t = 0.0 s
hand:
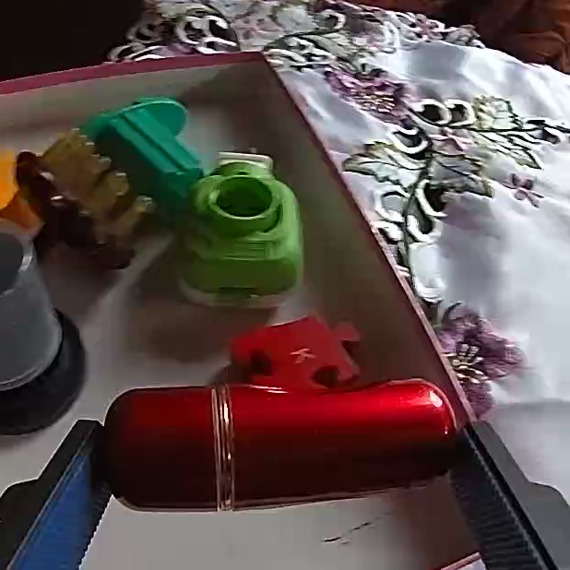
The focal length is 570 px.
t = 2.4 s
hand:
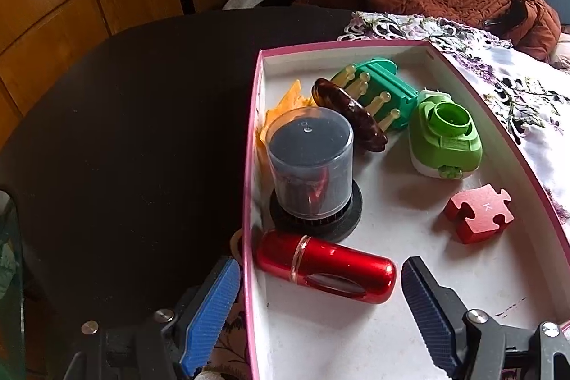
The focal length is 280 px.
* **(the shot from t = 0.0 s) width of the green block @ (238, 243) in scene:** 5 cm
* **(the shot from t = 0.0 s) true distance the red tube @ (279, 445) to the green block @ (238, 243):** 12 cm
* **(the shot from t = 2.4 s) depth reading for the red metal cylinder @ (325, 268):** 13 cm
